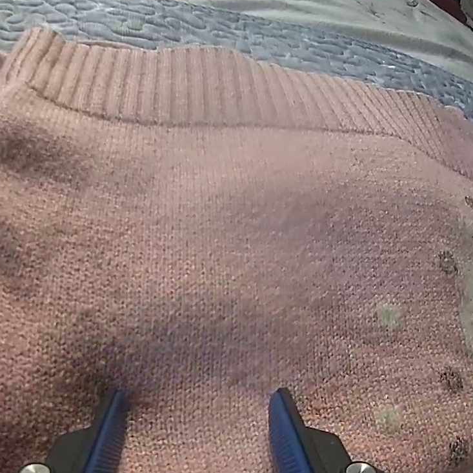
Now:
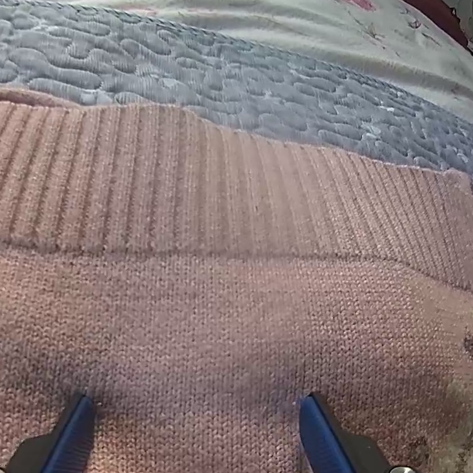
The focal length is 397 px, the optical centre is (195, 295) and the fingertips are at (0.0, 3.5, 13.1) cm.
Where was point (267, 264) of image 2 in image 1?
[306, 132]
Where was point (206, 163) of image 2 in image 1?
[253, 79]
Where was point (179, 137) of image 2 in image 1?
[231, 64]
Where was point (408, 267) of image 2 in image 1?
[410, 144]
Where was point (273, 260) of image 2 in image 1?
[310, 131]
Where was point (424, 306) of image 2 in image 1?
[427, 166]
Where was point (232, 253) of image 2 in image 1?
[282, 125]
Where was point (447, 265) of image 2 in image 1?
[444, 154]
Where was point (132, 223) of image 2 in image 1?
[208, 109]
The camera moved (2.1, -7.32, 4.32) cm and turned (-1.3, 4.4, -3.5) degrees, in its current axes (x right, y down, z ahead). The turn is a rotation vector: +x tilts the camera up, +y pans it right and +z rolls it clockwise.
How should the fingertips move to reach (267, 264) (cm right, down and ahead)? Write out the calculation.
Match in image 1: (306, 132)
Lens distortion: too large to triangulate
Depth ≈ 14.7 cm
Right of the camera = (x - centre x) * depth / focal length = (267 - 195) * 14.7 / 397 = 2.7 cm
Down from the camera = (y - centre y) * depth / focal length = (264 - 295) * 14.7 / 397 = -1.1 cm
From the fingertips = (right, down, depth) - fingertips = (2.7, -1.1, 14.7) - (0.0, 3.5, 13.1) = (2.7, -4.6, 1.6) cm
Between the fingers? no
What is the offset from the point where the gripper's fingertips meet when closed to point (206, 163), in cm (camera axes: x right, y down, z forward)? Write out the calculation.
Match in image 1: (253, 79)
Lens distortion: too large to triangulate
Depth ≈ 16.3 cm
Right of the camera ≈ 0.4 cm
Down from the camera ≈ -5.7 cm
From the fingertips = (right, down, depth) - fingertips = (0.4, -5.7, 16.3) - (0.0, 3.5, 13.1) = (0.4, -9.2, 3.2) cm
Between the fingers? no
